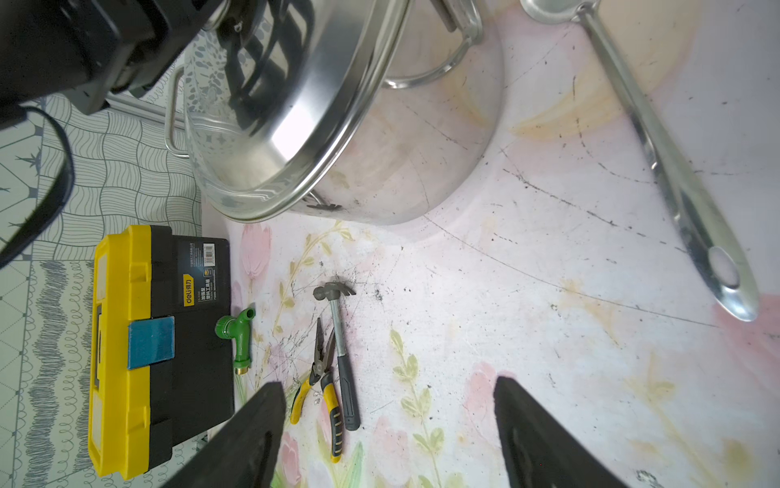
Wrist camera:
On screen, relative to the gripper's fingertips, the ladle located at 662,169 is higher.
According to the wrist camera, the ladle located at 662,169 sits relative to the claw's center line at 4.4 cm up.
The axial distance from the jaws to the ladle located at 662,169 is 12.4 cm.
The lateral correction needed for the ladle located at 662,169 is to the right.
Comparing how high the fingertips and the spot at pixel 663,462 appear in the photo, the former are higher.
